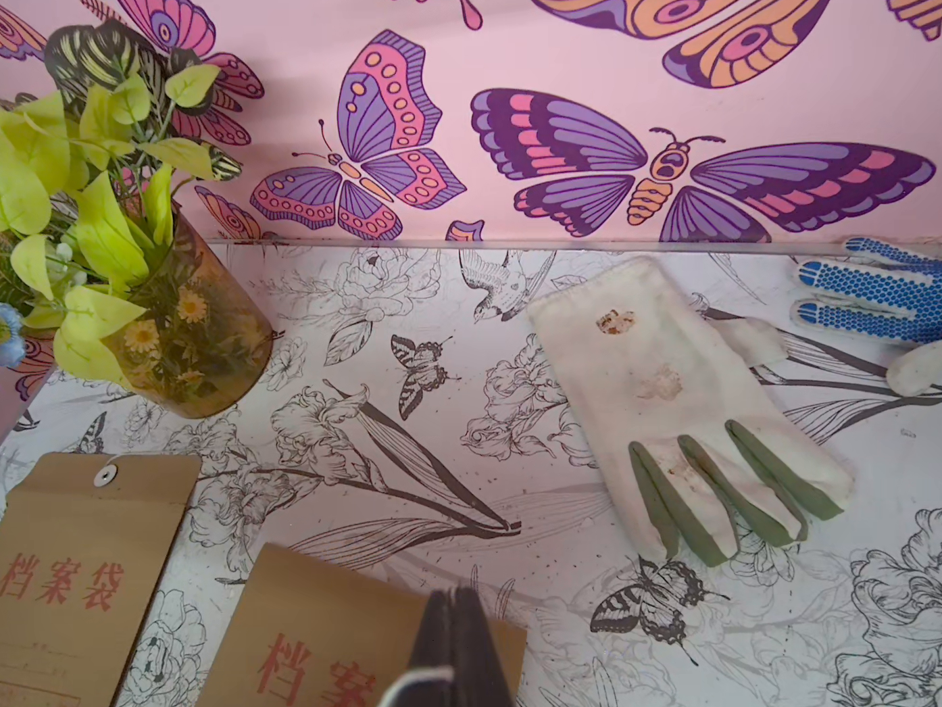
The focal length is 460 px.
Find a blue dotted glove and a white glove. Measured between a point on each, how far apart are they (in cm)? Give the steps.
Blue dotted glove: at (936, 297), depth: about 35.3 cm
White glove: at (678, 397), depth: about 37.2 cm
Offset in the image plane: about 20.6 cm
Depth offset = 37.2 - 35.3 = 1.9 cm
Straight-line distance = sqrt(offset in the image plane^2 + depth offset^2) = sqrt(20.6^2 + 1.9^2) = 20.7 cm
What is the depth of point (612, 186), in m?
0.448
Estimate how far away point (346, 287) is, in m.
0.546
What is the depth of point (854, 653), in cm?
27.8
